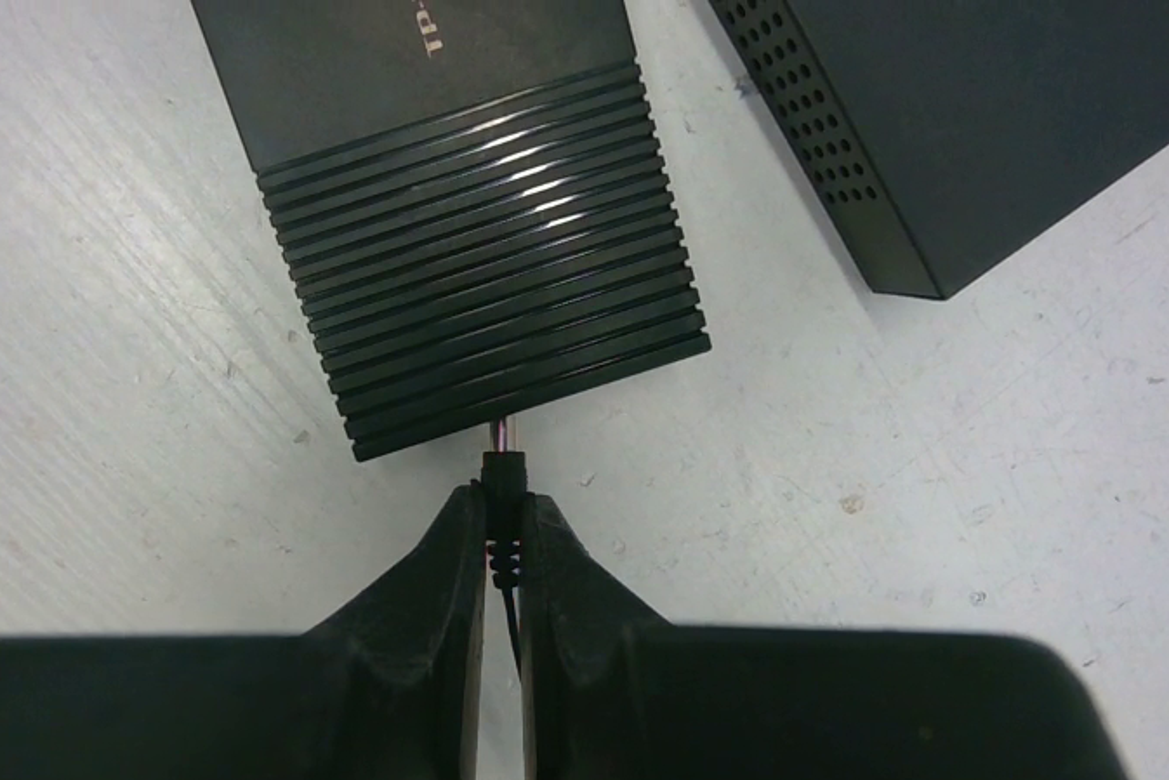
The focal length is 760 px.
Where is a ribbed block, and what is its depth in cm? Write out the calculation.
Pixel: (478, 233)
Edge pixels: (307, 317), (671, 205)
Size in the image = sqrt((671 - 307)**2 + (317 - 205)**2) = 381 px
Actual size ~ 6.4 cm
Distance = focal length * actual size / size in the image = 760 * 6.4 / 381 = 12.8 cm
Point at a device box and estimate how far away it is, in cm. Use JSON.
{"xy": [970, 112], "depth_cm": 13.1}
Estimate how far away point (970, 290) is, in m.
0.164
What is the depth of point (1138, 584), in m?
0.185
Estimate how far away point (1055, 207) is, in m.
0.136
